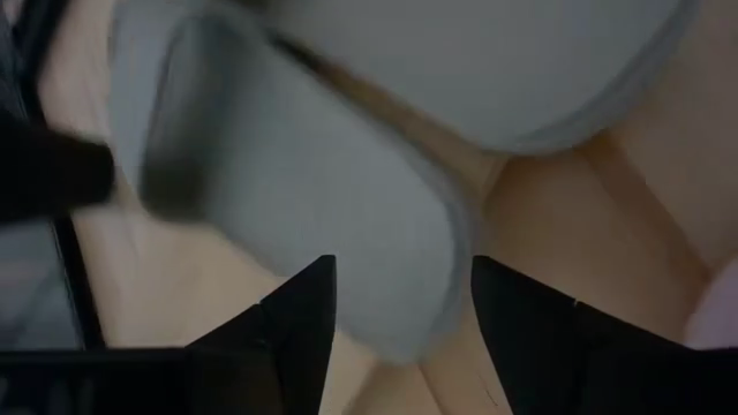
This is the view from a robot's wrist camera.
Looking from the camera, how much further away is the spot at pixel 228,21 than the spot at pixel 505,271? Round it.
6 centimeters
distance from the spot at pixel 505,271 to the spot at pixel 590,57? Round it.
6 centimeters
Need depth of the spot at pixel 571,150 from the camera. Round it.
17 centimeters
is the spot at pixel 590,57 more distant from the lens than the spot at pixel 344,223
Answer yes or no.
no
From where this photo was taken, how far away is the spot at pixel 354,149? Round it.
14 centimeters
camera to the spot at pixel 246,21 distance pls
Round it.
15 centimeters
